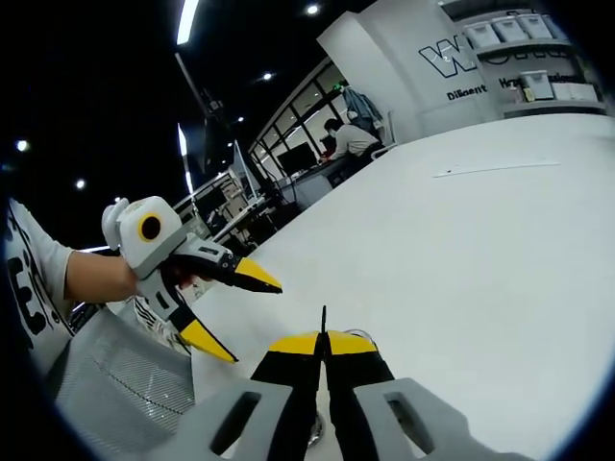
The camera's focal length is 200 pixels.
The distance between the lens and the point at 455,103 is 74.2 centimetres.
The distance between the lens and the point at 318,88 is 306.1 centimetres.
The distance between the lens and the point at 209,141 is 61.0 centimetres.
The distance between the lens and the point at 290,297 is 28.2 centimetres.
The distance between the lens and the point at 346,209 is 48.7 centimetres.
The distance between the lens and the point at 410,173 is 47.1 centimetres.
